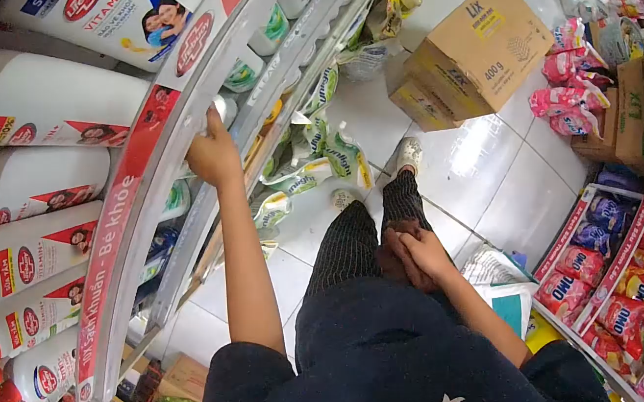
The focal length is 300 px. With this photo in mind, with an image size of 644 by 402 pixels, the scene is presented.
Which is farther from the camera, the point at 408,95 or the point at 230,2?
the point at 408,95

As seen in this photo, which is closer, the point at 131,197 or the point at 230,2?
the point at 230,2

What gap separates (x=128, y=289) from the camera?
1.099 feet

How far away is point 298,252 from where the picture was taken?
125.3cm

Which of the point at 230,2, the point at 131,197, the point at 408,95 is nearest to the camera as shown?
the point at 230,2

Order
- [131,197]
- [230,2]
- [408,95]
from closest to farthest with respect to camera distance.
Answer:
[230,2], [131,197], [408,95]

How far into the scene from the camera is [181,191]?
0.557 metres

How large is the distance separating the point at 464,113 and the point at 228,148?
69.6 centimetres

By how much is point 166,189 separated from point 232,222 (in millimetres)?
92

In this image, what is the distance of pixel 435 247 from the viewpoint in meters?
0.454

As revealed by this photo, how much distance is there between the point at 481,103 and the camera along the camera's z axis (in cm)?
66.7

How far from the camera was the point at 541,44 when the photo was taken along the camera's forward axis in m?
0.593

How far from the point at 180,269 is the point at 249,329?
0.388m

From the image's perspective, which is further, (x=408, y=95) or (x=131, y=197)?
(x=408, y=95)

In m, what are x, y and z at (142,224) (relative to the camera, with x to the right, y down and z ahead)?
(-0.212, 0.024, 0.312)

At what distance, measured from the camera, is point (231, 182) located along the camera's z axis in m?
0.349

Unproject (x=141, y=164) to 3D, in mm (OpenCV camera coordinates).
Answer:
(-186, -41, 273)

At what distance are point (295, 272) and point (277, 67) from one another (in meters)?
0.899

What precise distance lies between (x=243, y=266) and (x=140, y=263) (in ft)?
0.511

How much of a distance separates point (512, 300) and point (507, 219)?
0.395 metres

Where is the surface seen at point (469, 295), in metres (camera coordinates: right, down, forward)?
(0.218, 0.135, 0.391)

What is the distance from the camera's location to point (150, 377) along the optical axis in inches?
47.81

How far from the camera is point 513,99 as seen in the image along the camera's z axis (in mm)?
1174
